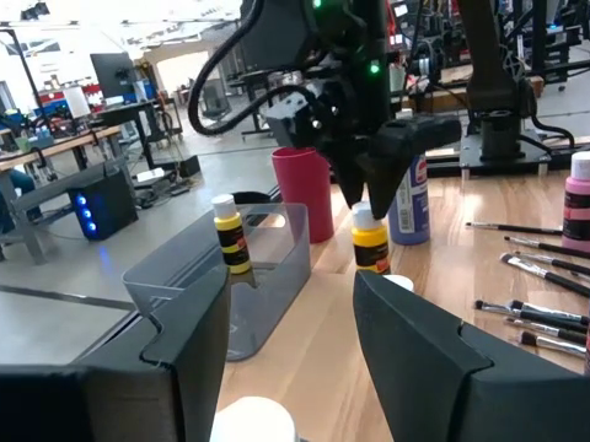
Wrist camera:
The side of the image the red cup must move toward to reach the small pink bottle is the right.
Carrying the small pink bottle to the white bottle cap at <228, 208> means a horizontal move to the left in the frame.
